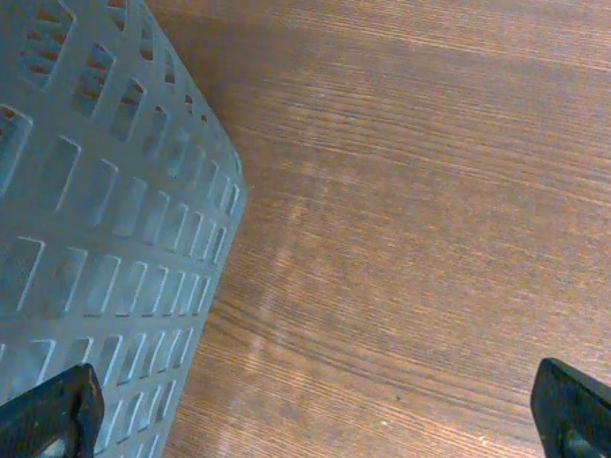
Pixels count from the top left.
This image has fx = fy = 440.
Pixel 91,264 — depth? 184 millimeters
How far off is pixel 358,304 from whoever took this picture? 330 millimeters
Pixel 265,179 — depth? 373 millimeters
